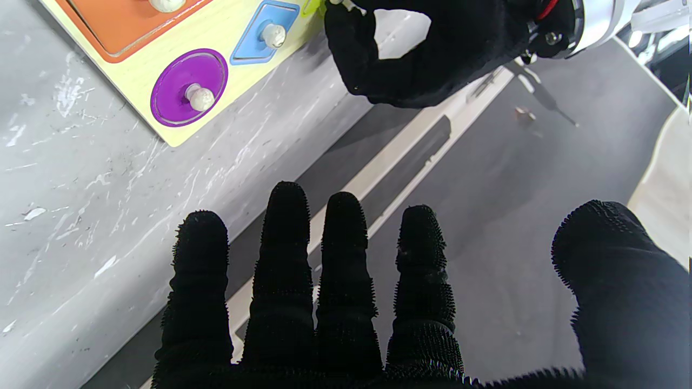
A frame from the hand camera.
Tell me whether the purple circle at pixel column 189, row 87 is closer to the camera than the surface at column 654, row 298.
No.
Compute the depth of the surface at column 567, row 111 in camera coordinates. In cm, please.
Depth: 73.9 centimeters.
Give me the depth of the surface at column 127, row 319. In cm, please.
Looks like 33.7 centimeters.
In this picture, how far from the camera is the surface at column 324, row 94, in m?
The camera is 0.346 meters from the surface at column 324, row 94.
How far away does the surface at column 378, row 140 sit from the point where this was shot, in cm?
The camera is 59.3 centimeters from the surface at column 378, row 140.
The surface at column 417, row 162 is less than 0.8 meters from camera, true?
Yes.
